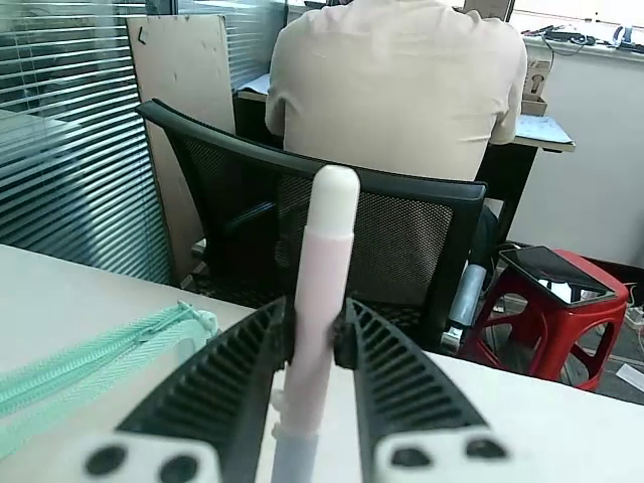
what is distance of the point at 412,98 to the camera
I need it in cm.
75.2 centimeters.

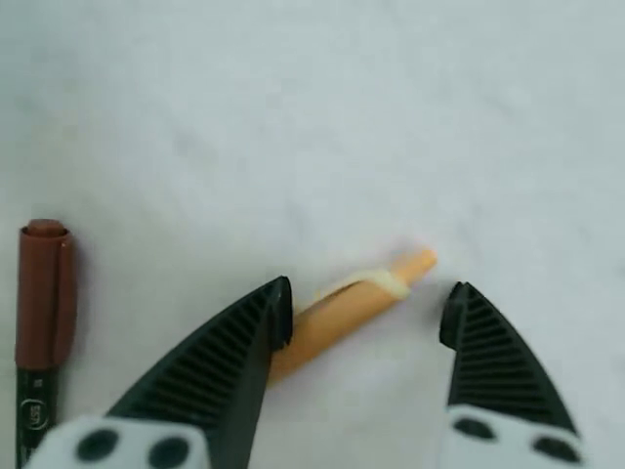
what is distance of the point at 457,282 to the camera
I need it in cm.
13.7 centimeters.

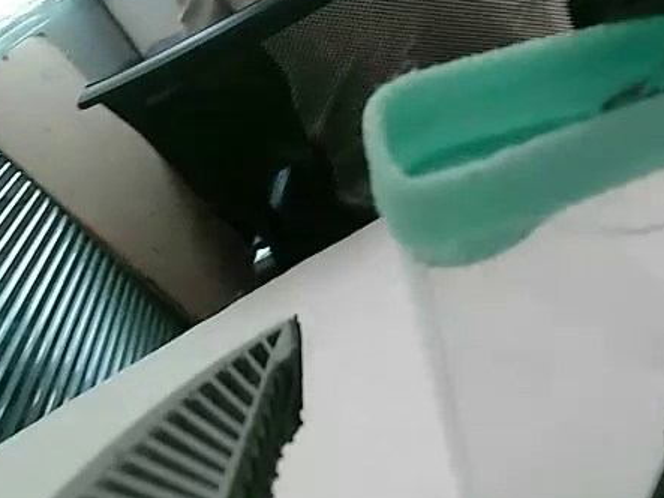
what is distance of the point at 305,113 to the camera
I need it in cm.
67.5 centimeters.

